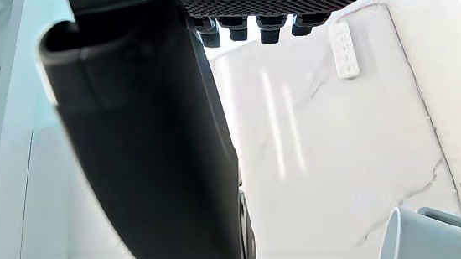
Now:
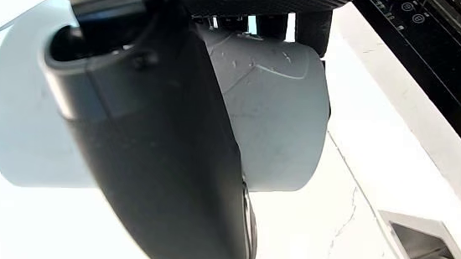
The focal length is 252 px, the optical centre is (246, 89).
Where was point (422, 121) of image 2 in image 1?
out of view
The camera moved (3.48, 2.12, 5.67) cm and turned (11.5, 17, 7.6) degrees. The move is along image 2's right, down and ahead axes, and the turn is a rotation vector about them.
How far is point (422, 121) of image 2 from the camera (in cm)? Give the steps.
In image 1: out of view, so can't triangulate
Depth by eye ≈ 28.1 cm
